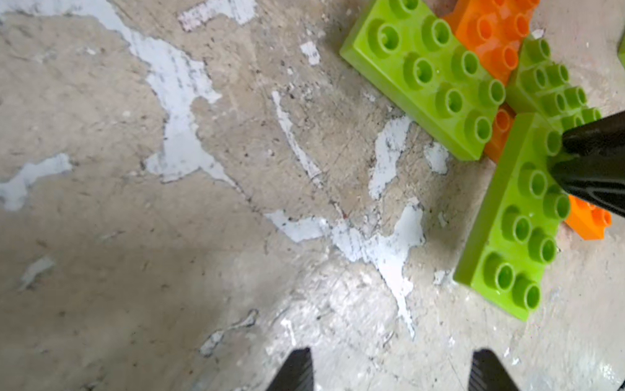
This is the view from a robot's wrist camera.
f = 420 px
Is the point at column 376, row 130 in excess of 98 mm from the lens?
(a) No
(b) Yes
(b)
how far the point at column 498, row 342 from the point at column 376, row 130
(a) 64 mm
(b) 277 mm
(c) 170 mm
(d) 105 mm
(d)
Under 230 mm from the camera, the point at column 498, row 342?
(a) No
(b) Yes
(b)
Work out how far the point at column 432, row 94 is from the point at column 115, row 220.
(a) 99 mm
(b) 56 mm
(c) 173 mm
(a)
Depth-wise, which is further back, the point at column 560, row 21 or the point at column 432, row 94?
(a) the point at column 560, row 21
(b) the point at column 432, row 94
(a)
